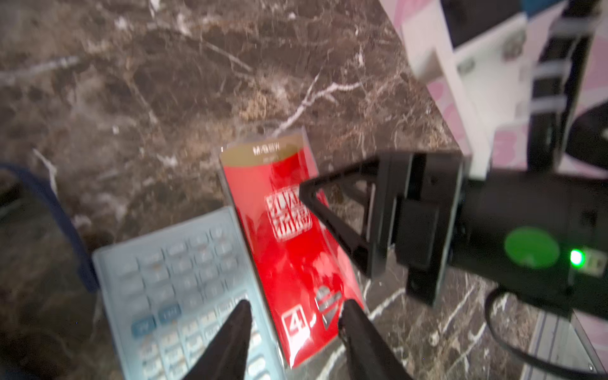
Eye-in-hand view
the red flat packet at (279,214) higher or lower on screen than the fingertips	higher
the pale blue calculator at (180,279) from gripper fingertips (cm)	8
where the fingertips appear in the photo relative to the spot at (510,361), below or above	above
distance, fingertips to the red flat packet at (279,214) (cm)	9
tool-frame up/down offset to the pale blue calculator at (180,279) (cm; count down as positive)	2
